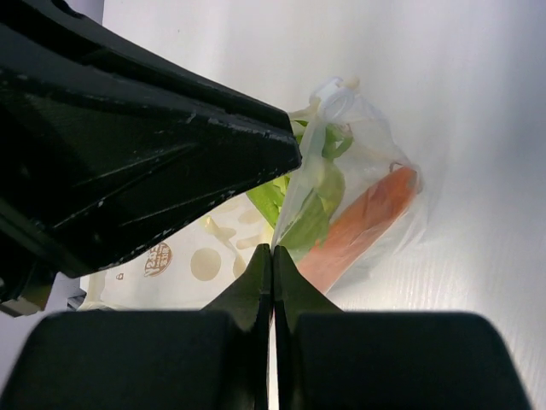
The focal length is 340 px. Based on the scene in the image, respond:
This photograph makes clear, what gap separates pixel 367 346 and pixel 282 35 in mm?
453

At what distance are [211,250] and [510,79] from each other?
0.393 m

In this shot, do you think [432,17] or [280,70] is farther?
[280,70]

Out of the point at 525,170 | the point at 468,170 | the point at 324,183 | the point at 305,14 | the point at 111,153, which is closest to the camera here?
the point at 111,153

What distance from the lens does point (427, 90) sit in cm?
31.9

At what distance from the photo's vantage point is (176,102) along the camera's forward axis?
0.093 meters

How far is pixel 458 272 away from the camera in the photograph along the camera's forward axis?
30.1cm

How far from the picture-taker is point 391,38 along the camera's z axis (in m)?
0.340

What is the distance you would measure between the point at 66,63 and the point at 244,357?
0.264 ft

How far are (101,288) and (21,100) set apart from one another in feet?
2.218

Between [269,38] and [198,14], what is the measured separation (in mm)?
162

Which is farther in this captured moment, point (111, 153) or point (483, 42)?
point (483, 42)

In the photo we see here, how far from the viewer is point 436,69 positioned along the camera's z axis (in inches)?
12.38

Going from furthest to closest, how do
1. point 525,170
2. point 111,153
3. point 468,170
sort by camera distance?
point 468,170 > point 525,170 > point 111,153

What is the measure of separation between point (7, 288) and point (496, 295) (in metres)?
0.330

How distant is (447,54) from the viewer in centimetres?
30.9

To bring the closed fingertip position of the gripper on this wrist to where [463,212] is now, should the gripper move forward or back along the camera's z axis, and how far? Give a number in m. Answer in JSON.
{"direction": "forward", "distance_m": 0.150}

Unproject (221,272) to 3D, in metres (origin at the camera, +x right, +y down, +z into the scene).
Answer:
(-0.077, 0.089, 0.470)

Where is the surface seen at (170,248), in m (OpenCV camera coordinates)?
(-0.171, 0.065, 0.537)

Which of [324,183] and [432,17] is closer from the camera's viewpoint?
[324,183]

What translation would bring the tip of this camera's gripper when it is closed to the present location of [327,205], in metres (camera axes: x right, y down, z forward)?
(0.027, -0.021, 0.015)

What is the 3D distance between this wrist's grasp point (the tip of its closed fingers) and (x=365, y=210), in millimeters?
62

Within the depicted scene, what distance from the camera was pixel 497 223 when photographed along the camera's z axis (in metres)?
0.284

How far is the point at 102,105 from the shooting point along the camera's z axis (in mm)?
81

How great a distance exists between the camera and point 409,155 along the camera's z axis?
328mm

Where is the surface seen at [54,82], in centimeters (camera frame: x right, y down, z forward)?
(-5.0, -2.8, 7.4)

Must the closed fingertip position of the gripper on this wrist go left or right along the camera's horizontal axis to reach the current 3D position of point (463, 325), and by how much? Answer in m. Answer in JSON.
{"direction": "right", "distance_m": 0.021}
